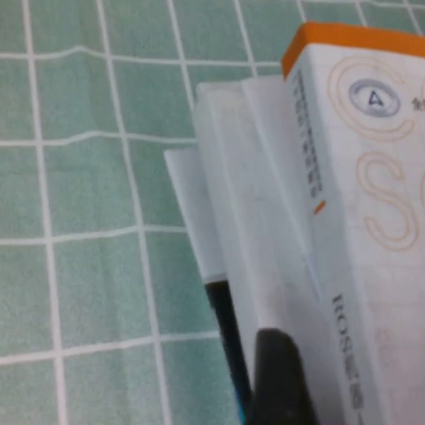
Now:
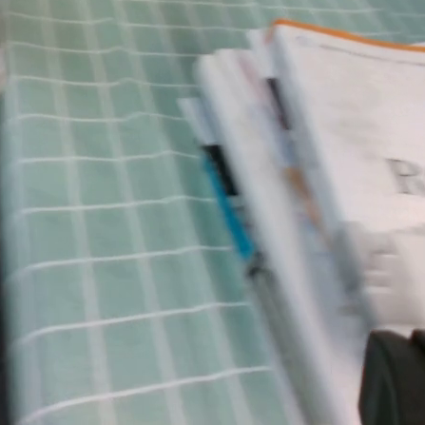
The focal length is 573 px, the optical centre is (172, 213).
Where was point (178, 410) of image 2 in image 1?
out of view
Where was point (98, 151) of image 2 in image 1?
[8, 224]
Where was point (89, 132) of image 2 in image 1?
out of view
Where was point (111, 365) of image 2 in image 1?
out of view
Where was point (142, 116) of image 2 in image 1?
[103, 137]
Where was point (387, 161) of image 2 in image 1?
out of view
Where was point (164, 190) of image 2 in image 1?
[127, 315]
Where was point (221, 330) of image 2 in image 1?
out of view
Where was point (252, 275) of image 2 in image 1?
out of view
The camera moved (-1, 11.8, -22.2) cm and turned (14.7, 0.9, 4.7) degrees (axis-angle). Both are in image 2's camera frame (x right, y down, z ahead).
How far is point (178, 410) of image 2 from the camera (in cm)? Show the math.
In image 1: out of view, so can't triangulate
Depth: about 33.2 cm
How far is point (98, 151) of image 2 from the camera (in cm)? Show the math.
In image 1: (8, 224)
Lens distortion: small
Corrected for the turn = (8, 224) rotated by (-14.7, -0.9, -4.7) degrees = (-1, 390)
Shift in y = 390 - 151 = 239 px
Pixels from centre = 390 - 213 = 177 px
Depth = (focal length * move down - pixels from centre * move ahead) / shift = (573 * 11.8 - 177 * (-22.2)) / 239 = (6761.4 - (-3929.4)) / 239 = 10690.8 / 239 = 44.7 cm
